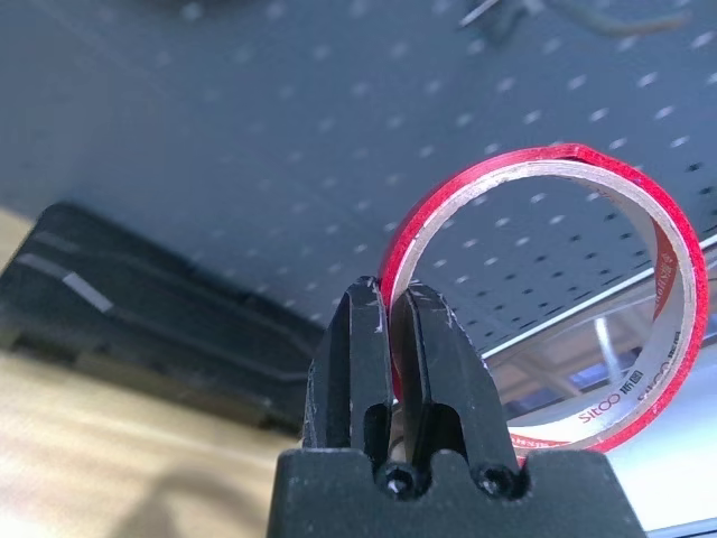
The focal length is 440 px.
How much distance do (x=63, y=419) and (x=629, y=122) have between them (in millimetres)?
331

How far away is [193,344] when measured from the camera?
0.249 meters

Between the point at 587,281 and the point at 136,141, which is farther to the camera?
the point at 587,281

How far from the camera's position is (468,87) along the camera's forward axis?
221 mm

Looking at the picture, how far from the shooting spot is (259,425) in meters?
0.284

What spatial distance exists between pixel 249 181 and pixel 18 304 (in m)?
0.123

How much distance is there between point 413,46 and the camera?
0.672 feet

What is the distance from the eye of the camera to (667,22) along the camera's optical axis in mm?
207

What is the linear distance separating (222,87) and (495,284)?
0.224 m

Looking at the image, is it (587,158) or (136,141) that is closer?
(587,158)

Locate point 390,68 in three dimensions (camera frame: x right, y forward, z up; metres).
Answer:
(0.019, 0.211, 0.093)

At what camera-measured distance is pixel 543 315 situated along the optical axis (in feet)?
1.166

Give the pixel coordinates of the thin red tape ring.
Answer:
(583,291)

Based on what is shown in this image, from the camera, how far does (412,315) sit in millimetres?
104

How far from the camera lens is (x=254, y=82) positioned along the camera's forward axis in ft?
0.688

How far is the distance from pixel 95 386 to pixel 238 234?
113 mm

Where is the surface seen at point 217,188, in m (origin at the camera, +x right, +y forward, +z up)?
(-0.074, 0.249, 0.043)

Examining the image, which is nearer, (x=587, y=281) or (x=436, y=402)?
(x=436, y=402)
